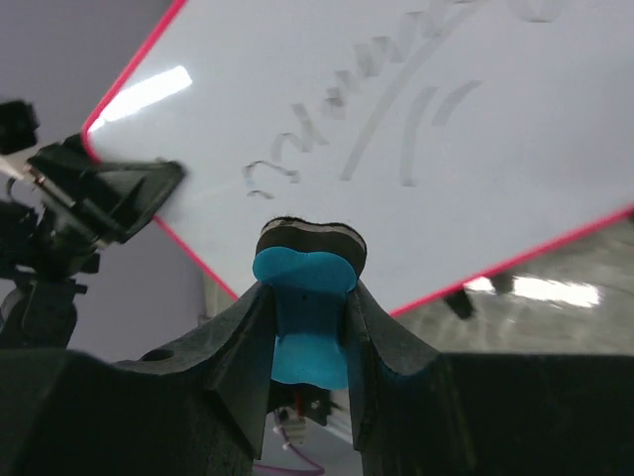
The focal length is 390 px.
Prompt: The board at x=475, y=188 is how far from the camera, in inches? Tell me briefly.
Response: The camera sees the board at x=475, y=188 at a depth of 11.5in.

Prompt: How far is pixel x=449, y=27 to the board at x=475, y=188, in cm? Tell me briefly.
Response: The 3D distance between pixel x=449, y=27 and the board at x=475, y=188 comes to 11.6cm.

